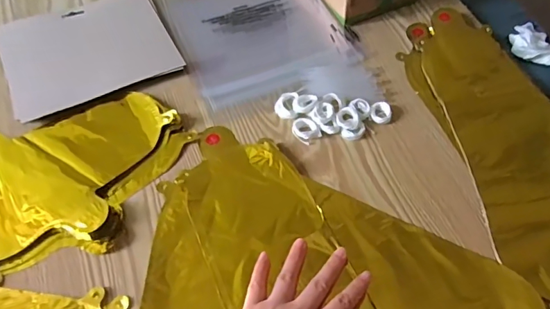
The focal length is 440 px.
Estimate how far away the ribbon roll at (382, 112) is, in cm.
51.5
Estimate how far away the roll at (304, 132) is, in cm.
50.0
